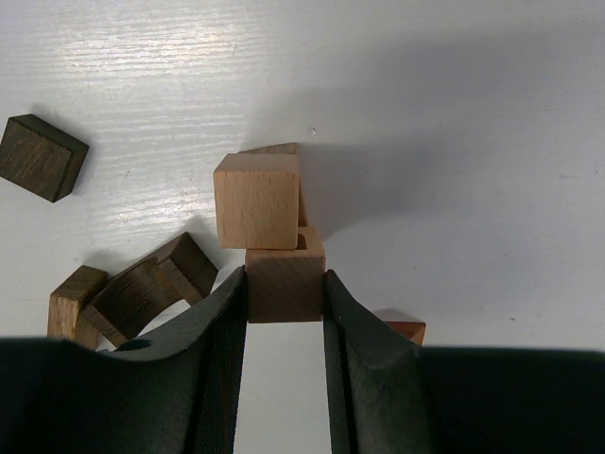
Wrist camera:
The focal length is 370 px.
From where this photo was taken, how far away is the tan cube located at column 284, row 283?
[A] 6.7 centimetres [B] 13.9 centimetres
[B] 13.9 centimetres
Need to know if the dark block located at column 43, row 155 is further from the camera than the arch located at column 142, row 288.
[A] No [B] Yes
[A] No
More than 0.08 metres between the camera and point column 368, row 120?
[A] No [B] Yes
[B] Yes
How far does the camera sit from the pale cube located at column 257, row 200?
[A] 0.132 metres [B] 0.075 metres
[A] 0.132 metres
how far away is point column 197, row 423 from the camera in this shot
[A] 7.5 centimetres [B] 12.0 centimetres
[A] 7.5 centimetres
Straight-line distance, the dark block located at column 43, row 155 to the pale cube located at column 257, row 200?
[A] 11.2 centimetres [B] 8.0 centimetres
[A] 11.2 centimetres
